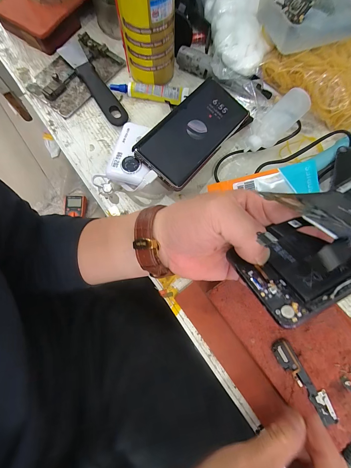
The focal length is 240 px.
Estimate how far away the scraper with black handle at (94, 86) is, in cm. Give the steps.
Edge pixels: (65, 43), (125, 123)
Real size ≈ 14.4 cm
Apparent size = √((125 - 65)² + (123 - 43)²) = 100 px
Distance = focal length × real size / apparent size = 240 × 14.4 / 100 = 34.6 cm
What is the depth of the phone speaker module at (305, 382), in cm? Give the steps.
Edge pixels: (274, 340), (335, 423)
Real size ≈ 9.7 cm
Apparent size = √((335 - 274)² + (423 - 340)²) = 103 px
Distance = focal length × real size / apparent size = 240 × 9.7 / 103 = 22.6 cm
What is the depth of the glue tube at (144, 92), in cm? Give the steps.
Edge pixels: (109, 86), (188, 96)
Real size ≈ 11.3 cm
Apparent size = √((188 - 109)² + (96 - 86)²) = 80 px
Distance = focal length × real size / apparent size = 240 × 11.3 / 80 = 33.9 cm
